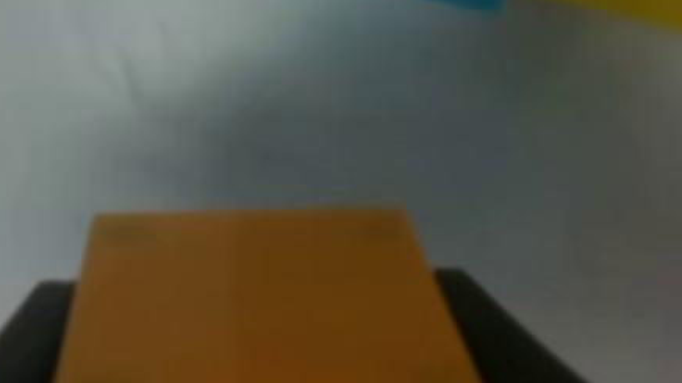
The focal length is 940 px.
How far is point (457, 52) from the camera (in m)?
0.171
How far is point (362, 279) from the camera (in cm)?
10.8
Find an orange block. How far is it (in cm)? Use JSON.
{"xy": [232, 335], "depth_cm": 9.9}
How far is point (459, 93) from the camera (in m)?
0.172
